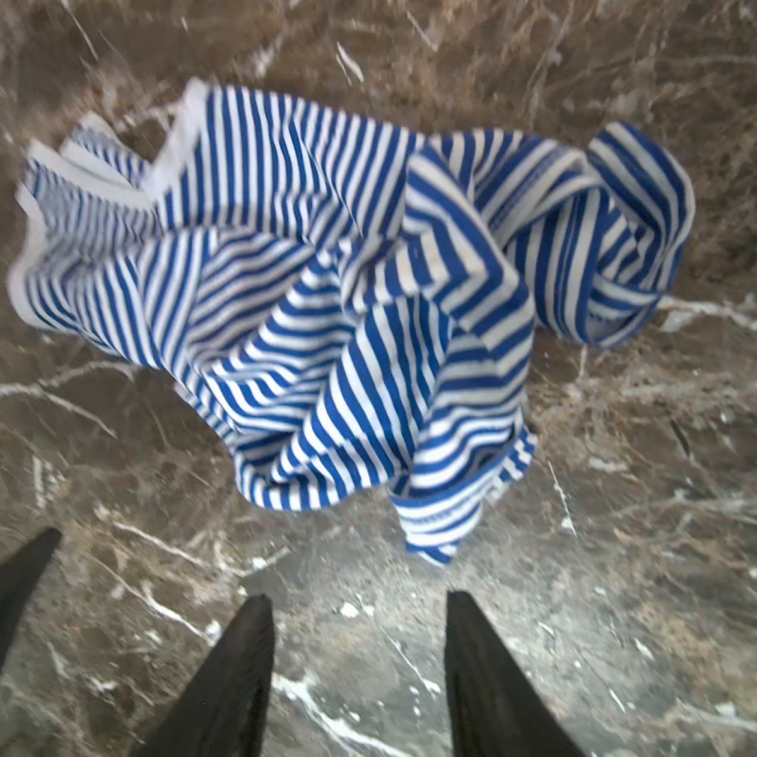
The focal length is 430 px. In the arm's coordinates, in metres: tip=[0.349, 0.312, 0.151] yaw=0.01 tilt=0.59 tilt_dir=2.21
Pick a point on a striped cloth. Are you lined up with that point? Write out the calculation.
Striped cloth: at (327, 261)
Spot straight below the gripper: (435, 511)
Error right in the image ≈ -0.033 m
Error up in the image ≈ 0.090 m
Image right, in the arm's axes = (cos(yaw), sin(yaw)) = (cos(0.01), sin(0.01)) = (1.000, 0.010)
Image up, in the arm's axes = (-sin(yaw), cos(yaw)) = (-0.010, 1.000)
Move = error right * image right + error up * image up = -0.033 * (1.000, 0.010) + 0.090 * (-0.010, 1.000) = (-0.034, 0.090) m
Target = tip + move = (0.349, 0.312) + (-0.034, 0.090) = (0.315, 0.402) m
Distance to move = sqrt((-0.034)^2 + 0.090^2) = 0.096 m
Lined up (within 0.02 m)? 0.096 >= 0.02, so no
